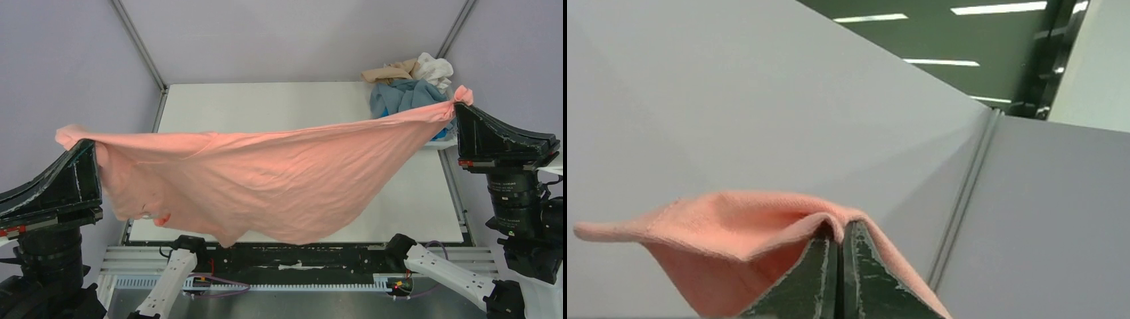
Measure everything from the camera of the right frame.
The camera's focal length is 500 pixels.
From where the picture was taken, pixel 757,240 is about 160 mm away.
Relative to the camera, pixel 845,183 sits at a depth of 1052 mm.
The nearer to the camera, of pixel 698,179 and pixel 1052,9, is pixel 698,179.
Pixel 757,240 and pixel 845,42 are 869 mm apart.
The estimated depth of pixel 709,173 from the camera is 886 mm.
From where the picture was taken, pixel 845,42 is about 989 mm away.
